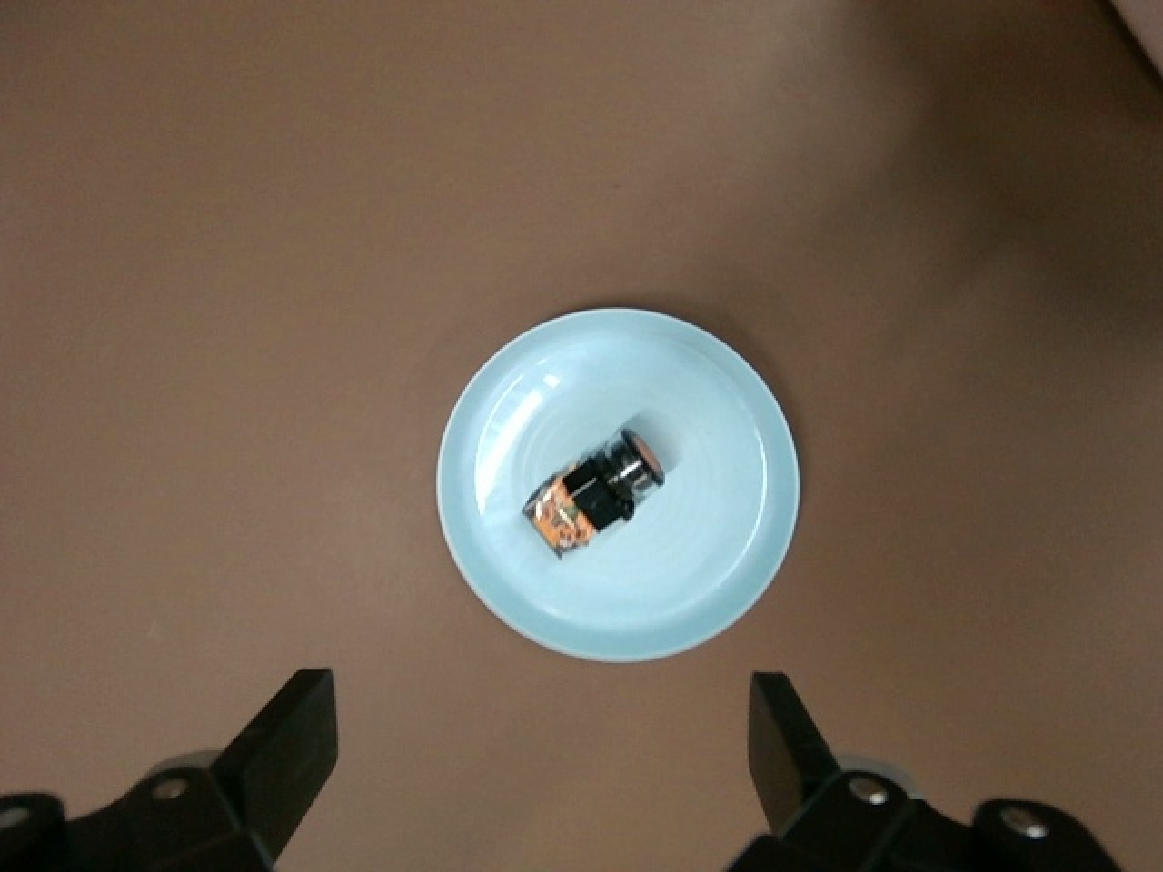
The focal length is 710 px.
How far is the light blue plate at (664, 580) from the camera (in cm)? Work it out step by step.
Real size ≈ 18.7 cm
Opposite edges: (438, 485), (798, 485)
Size in pixels = 798 - 438 = 360 px
Depth = focal length * real size / size in pixels = 710 * 18.7 / 360 = 36.9 cm
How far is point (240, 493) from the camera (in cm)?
39.8
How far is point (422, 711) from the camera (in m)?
0.41
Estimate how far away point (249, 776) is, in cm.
11.5
